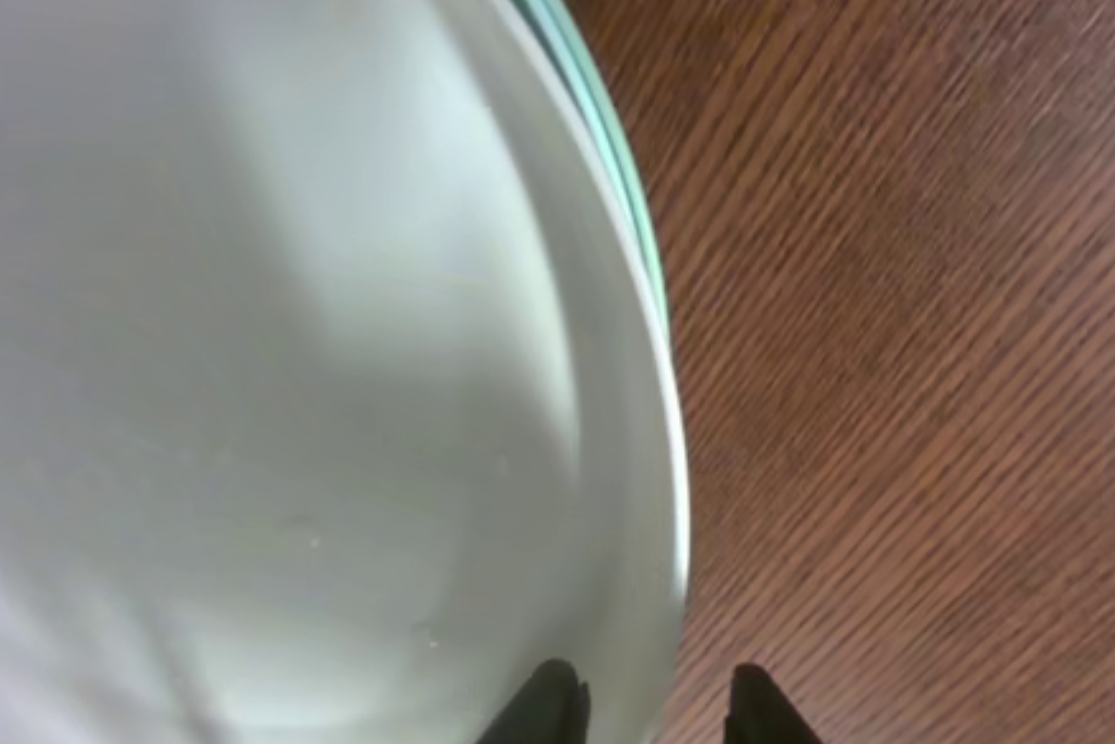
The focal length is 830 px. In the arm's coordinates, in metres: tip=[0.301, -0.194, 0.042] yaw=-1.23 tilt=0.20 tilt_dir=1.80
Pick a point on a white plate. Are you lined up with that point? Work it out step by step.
White plate: at (260, 436)
Spot straight below the gripper: (707, 487)
Error right in the picture ≈ -0.074 m
Error up in the picture ≈ 0.008 m
Picture right, in the arm's axes = (cos(yaw), sin(yaw)) = (cos(-1.23), sin(-1.23)) = (0.334, -0.942)
Picture up, in the arm's axes = (-sin(yaw), cos(yaw)) = (0.942, 0.334)
Move = error right × picture right + error up × picture up = -0.074 × (0.334, -0.942) + 0.008 × (0.942, 0.334) = (-0.017, 0.072) m
New position = tip + move = (0.301, -0.194) + (-0.017, 0.072) = (0.284, -0.122) m
Length of the move = √((-0.017)² + 0.072²) = 0.074 m
Lined up (within 0.02 m)? 0.074 ≥ 0.02, so no
